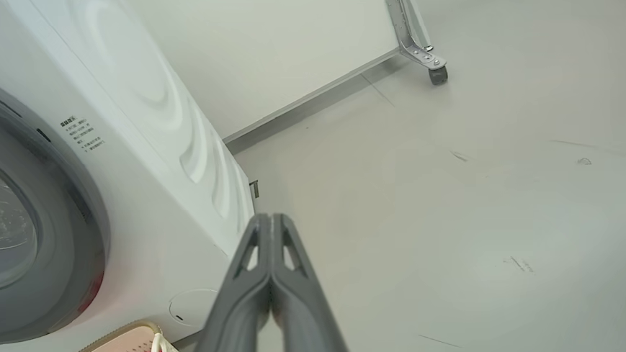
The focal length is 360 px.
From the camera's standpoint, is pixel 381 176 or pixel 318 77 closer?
pixel 381 176

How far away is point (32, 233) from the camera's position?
16.73 inches

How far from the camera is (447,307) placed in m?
0.484

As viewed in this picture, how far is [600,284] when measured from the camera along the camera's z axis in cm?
44.0

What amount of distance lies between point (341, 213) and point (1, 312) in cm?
60.1

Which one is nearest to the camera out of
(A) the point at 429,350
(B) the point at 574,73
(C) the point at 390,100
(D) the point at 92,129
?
(D) the point at 92,129

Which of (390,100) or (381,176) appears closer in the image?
(381,176)

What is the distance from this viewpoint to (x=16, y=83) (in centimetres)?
33.3

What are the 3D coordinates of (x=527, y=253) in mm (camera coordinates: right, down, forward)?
(283, 105, 506)

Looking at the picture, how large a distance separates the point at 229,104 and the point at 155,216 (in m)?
0.580

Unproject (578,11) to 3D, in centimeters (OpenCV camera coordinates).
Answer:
(58.0, -35.9, 90.8)

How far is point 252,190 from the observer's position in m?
0.924

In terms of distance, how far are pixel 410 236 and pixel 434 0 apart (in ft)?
3.457

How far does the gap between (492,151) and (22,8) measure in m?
0.708

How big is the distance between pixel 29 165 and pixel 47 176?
0.022 meters

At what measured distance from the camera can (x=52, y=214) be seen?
379 mm

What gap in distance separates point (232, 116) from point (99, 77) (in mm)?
585

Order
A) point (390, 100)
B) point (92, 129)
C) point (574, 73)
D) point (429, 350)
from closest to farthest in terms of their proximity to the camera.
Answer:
point (92, 129) < point (429, 350) < point (574, 73) < point (390, 100)

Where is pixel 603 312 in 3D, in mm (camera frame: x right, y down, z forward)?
(318, 151, 415)

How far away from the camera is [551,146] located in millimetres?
640

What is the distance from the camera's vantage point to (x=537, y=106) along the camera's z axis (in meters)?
0.730

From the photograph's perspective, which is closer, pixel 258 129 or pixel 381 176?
pixel 381 176

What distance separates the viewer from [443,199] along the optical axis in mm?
646
